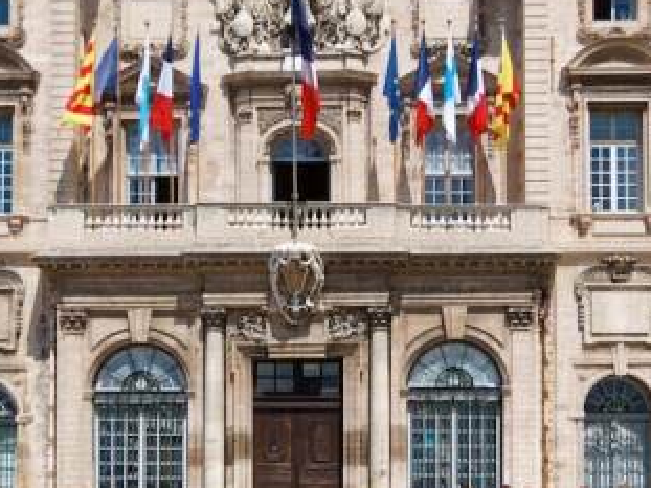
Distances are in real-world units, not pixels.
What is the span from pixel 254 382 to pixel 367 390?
2.56 meters

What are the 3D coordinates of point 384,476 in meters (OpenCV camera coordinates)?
(1.29, 5.09, 39.26)

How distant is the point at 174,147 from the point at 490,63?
765 cm

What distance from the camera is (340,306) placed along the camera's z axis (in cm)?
3947

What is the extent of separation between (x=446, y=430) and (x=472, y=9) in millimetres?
9818

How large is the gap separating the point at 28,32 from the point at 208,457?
10521 millimetres

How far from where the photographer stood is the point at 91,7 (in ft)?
137

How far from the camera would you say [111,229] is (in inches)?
1564

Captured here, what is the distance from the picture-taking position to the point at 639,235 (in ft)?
132

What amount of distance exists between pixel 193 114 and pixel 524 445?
10.3 m

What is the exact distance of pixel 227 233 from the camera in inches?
1546

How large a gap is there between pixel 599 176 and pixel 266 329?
8.35 m

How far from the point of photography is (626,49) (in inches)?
1590

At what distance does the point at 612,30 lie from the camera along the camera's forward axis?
4041 centimetres

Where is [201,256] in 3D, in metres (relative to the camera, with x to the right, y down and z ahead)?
(-2.70, 0.27, 39.02)

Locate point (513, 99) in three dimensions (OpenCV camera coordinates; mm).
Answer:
(4170, -3196, 39362)

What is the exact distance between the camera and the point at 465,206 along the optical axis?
39588 mm

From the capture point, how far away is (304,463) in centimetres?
3991
